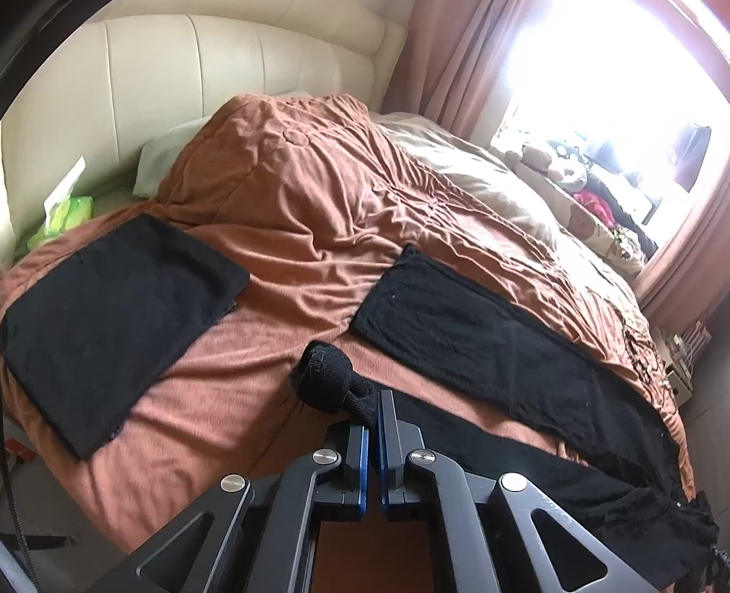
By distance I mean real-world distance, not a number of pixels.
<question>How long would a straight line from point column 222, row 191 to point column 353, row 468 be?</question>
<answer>Roughly 44.4 cm.</answer>
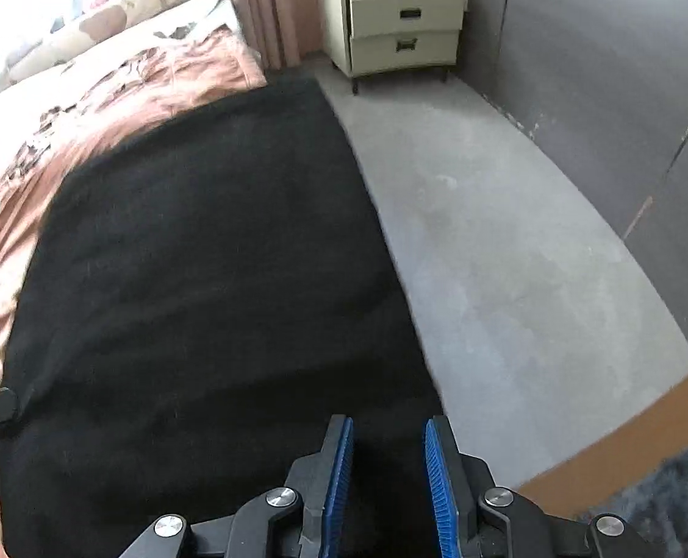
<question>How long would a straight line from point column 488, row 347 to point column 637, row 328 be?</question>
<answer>Roughly 38.6 cm.</answer>
